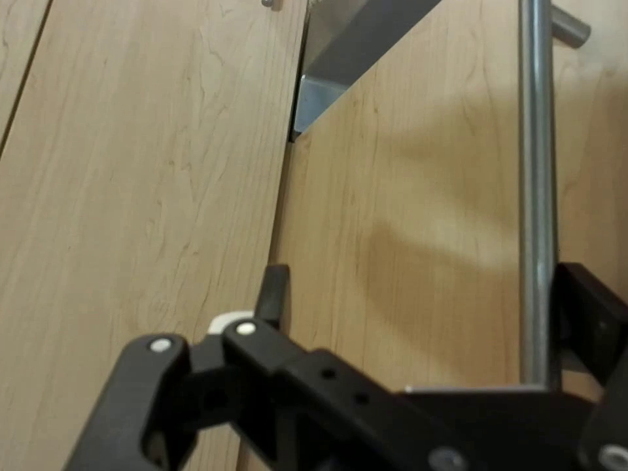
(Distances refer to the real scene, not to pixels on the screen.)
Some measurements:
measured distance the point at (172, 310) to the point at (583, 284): 36 cm
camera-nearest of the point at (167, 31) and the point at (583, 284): The point at (583, 284)
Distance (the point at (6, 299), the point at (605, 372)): 43 cm
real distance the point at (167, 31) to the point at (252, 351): 47 cm
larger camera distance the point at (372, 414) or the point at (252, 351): The point at (252, 351)
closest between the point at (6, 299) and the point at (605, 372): The point at (605, 372)
